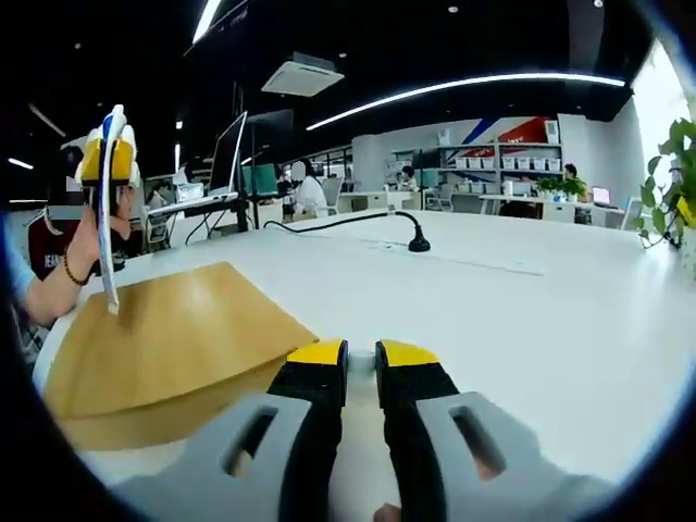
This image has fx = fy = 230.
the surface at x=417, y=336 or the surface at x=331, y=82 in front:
the surface at x=417, y=336
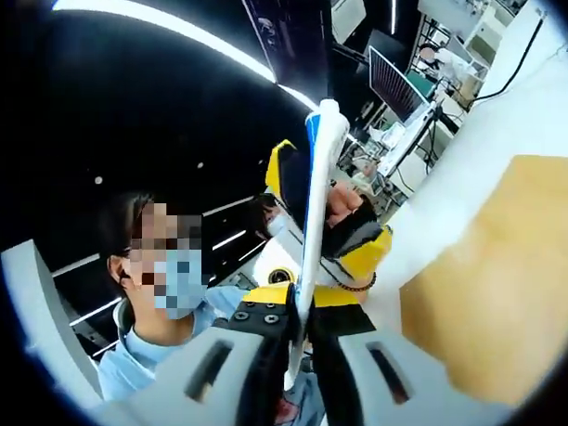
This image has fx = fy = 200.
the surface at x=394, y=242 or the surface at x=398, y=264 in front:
the surface at x=398, y=264
